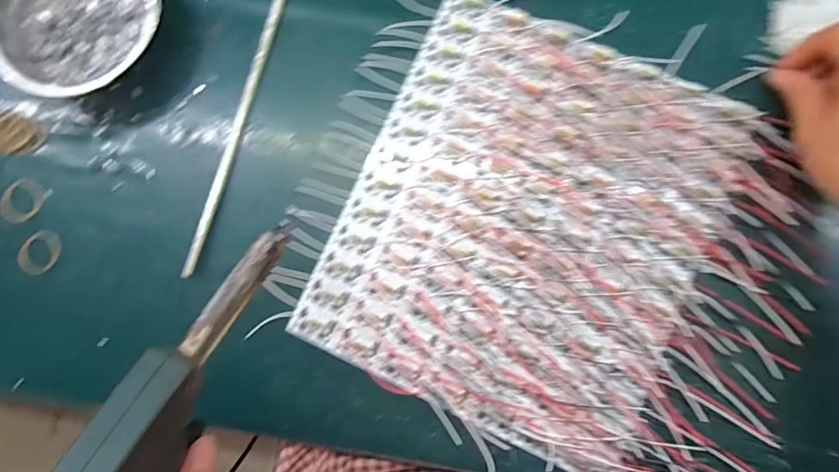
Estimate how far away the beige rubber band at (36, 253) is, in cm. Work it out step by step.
Endpoints: (39, 230), (39, 276)
Physical size ≈ 3.6 cm
Apparent size = 276 − 230 = 46 px
Focal length ≈ 440 px
Distance from the camera = focal length × physical size / apparent size = 440 × 3.6 / 46 = 34.4 cm
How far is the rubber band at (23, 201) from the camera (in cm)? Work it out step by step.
Endpoints: (34, 180), (8, 223)
Physical size ≈ 3.9 cm
Apparent size = √((34 − 8)² + (223 − 180)²) = 50 px
Distance from the camera = focal length × physical size / apparent size = 440 × 3.9 / 50 = 34.3 cm
